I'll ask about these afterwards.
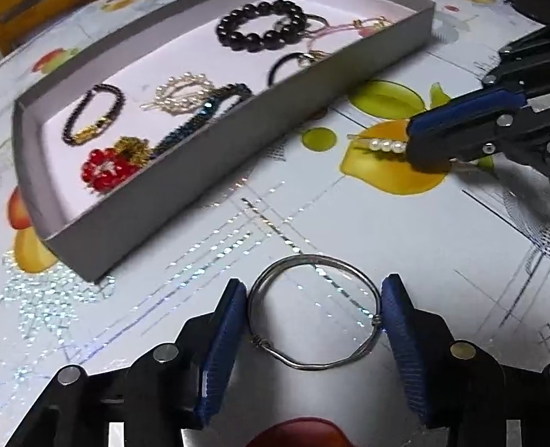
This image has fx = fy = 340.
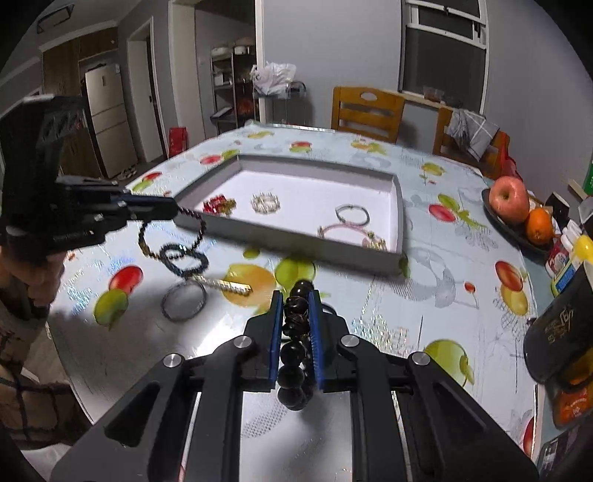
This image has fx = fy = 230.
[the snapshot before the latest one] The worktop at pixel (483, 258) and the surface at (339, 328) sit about 6.9 cm from each other.
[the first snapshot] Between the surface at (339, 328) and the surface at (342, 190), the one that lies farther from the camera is the surface at (342, 190).
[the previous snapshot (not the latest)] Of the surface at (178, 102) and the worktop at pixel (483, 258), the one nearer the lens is the worktop at pixel (483, 258).
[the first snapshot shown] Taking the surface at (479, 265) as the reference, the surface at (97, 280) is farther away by 2.3 cm.
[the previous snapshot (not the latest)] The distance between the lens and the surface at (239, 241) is 15.0 cm.
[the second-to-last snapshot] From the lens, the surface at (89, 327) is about 13.5 cm away.
